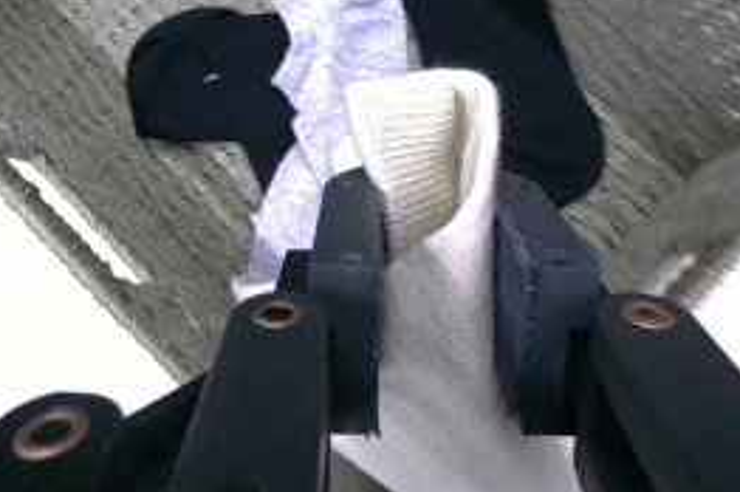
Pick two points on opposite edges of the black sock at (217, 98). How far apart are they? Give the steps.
True span ≈ 8.5 cm
Edge pixels: (131, 98), (283, 98)
Span in the image = 283 - 131 = 152 px
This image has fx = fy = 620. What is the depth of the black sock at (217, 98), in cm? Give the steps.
Depth = focal length · true span / span in the image = 620 · 8.5 / 152 = 34.7 cm
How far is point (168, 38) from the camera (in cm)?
33.4
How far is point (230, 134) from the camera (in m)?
0.33
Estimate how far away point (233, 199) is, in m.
0.34
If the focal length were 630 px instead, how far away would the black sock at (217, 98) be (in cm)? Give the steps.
Depth = focal length · true span / span in the image = 630 · 8.5 / 152 = 35.2 cm
